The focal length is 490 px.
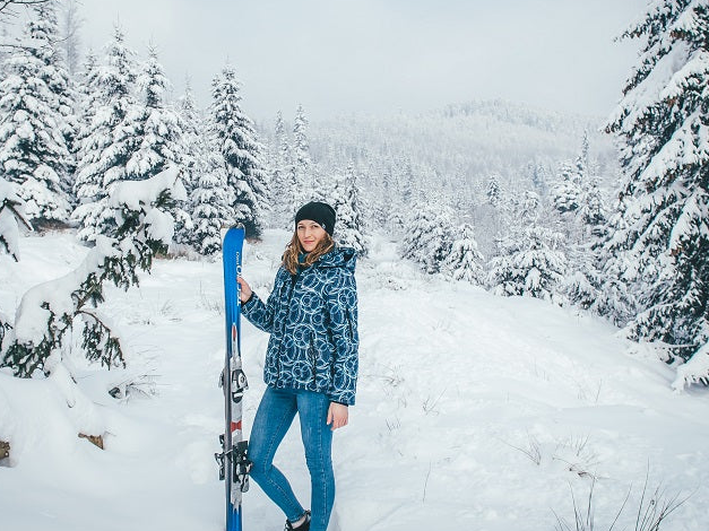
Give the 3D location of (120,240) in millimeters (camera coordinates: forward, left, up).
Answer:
(4035, 2025, 222)

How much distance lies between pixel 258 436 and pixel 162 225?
1.84m

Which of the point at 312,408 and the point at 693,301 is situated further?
the point at 693,301

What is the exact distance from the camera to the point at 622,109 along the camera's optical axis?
10027 mm

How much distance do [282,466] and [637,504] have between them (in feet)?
9.66

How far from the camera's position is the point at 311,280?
3.35 meters

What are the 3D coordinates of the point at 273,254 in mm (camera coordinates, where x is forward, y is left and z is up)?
(32102, 5575, 774)

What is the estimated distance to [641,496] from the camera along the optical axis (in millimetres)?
3560

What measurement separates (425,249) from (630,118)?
112 feet

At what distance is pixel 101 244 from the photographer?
158 inches

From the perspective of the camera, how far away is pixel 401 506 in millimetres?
3779

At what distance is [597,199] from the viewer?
96.5ft

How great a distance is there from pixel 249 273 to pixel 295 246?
15.3m

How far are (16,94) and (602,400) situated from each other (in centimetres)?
2524

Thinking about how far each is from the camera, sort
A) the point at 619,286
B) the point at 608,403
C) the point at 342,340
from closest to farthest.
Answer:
the point at 342,340 < the point at 608,403 < the point at 619,286

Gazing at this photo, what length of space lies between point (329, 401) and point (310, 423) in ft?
0.61

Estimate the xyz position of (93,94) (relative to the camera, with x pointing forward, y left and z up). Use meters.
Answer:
(26.99, 15.48, 10.09)

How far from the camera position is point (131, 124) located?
71.5 feet

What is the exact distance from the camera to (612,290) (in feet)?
69.9

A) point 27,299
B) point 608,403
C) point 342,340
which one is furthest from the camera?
point 608,403

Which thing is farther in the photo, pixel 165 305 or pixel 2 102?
pixel 2 102

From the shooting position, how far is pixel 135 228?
159 inches

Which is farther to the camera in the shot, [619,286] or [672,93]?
[619,286]
